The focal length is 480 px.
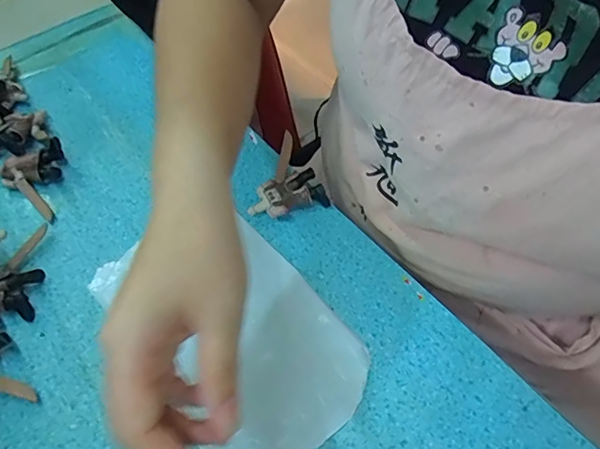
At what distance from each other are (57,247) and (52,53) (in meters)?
0.25

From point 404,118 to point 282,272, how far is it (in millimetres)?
142

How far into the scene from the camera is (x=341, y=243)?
1.179 feet

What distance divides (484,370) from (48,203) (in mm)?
349

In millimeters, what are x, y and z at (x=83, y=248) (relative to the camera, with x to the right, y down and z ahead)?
(-166, 19, 366)

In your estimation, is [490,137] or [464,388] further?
[464,388]

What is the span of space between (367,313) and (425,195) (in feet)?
0.32

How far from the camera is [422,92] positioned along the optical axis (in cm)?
24.2

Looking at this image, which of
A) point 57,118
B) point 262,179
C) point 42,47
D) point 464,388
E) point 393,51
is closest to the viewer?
point 393,51

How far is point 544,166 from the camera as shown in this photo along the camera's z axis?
223 mm

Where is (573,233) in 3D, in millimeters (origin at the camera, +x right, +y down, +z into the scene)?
(135, 4, 236)

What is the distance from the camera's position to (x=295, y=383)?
0.998ft

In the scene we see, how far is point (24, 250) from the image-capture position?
0.36m

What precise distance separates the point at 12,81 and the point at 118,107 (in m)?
0.11

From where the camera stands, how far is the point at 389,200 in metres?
0.33

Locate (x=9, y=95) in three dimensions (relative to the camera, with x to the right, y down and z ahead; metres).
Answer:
(-0.270, -0.120, 0.445)

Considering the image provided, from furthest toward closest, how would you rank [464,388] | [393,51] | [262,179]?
[262,179] > [464,388] > [393,51]

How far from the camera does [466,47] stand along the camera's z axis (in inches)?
9.25

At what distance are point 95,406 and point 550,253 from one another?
28.5 cm

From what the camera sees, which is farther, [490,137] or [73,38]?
[73,38]

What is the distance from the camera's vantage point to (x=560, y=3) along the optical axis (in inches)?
8.09

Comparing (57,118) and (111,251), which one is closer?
(111,251)

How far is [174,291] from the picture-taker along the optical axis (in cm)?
20.7
